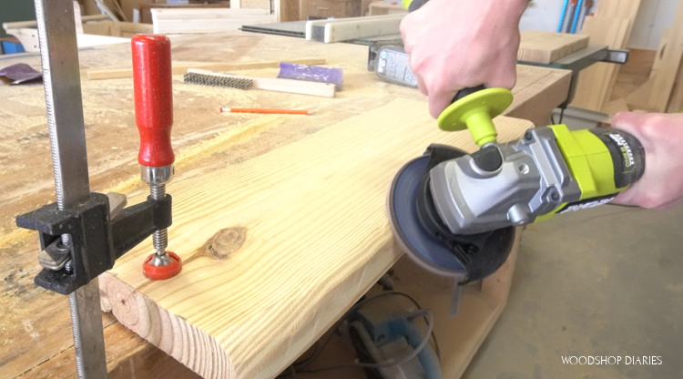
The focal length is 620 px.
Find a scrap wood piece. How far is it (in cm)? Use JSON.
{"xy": [202, 66], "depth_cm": 123.3}
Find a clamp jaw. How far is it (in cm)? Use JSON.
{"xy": [96, 211], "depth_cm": 48.3}
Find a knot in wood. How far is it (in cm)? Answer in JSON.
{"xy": [226, 242], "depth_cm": 62.5}
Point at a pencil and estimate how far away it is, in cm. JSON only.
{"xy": [265, 110], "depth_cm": 99.2}
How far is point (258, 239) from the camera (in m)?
0.635
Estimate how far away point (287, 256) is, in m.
0.617
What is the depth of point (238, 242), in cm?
62.7
